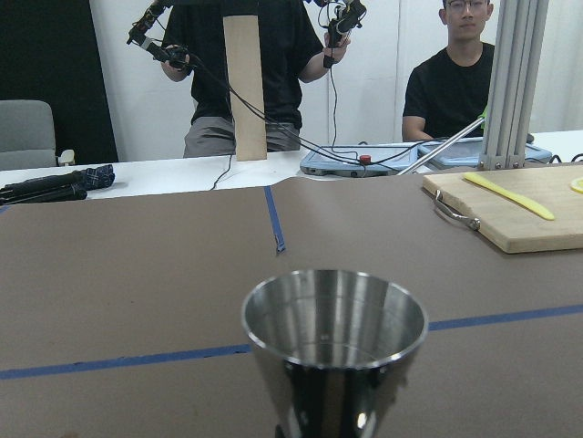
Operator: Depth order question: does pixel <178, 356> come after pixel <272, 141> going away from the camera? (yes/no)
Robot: No
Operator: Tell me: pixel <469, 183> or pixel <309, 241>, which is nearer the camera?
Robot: Pixel <309, 241>
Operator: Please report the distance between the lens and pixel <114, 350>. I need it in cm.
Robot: 32.7cm
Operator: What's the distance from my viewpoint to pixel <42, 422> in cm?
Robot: 26.4cm
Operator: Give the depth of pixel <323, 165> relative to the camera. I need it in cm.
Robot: 109.2cm
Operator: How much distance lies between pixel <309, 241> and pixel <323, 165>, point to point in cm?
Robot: 62.5cm
